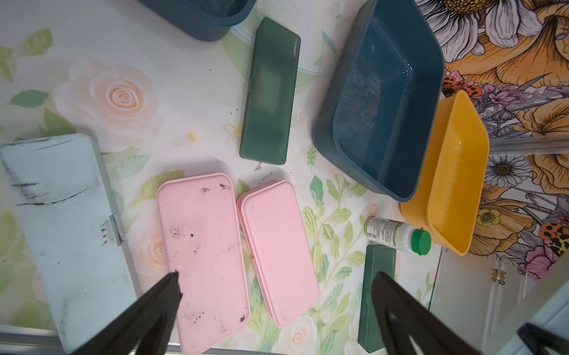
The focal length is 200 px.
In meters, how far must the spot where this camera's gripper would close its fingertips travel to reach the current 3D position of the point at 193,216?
0.17

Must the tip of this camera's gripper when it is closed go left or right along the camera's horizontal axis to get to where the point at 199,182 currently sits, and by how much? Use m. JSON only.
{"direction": "left", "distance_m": 0.094}

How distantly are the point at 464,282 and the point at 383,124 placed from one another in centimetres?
45.8

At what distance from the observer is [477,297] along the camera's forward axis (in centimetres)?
49.3

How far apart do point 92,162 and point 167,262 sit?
121 mm

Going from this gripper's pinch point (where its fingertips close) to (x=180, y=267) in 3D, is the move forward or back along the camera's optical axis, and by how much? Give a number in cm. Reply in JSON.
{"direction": "forward", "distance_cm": 13.0}

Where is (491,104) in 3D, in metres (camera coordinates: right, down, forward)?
(0.632, -0.186, 0.589)

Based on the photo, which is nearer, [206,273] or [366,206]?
[206,273]

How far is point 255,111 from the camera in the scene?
0.29m

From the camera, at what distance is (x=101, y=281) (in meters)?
0.20

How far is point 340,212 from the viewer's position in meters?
0.39

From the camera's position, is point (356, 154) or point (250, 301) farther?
point (356, 154)

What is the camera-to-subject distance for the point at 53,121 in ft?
0.65

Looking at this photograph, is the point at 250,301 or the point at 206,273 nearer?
the point at 206,273

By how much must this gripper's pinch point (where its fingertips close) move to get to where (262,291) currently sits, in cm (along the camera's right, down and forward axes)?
(-2.3, 11.3, 19.5)

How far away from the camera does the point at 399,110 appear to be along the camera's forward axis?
0.47 meters

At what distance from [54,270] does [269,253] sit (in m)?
0.22

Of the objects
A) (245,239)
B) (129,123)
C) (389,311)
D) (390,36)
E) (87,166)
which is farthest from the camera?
(390,36)

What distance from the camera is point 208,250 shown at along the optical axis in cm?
23.9

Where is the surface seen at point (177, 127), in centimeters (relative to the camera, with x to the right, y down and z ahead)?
(-12.7, -5.2, 25.2)

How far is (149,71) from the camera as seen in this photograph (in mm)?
238

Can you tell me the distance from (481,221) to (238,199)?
0.85 metres

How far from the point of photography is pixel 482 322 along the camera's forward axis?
1.546 feet

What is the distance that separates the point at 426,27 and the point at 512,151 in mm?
602

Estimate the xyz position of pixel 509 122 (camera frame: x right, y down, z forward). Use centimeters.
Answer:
(72.1, -14.4, 62.0)

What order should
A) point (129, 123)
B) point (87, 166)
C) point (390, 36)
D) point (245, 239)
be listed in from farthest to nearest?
1. point (390, 36)
2. point (245, 239)
3. point (129, 123)
4. point (87, 166)

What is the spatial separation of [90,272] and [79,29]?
0.23m
